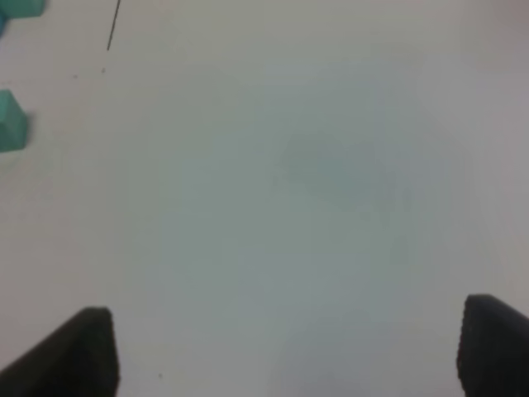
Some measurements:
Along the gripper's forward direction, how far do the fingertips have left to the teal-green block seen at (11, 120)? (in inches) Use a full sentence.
The remaining forward travel before the fingers are even with the teal-green block seen at (11, 120) is 14.2 inches.

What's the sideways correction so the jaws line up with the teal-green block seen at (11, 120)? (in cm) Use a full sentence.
The off-center distance of the teal-green block seen at (11, 120) from the gripper centerline is 22.3 centimetres left.

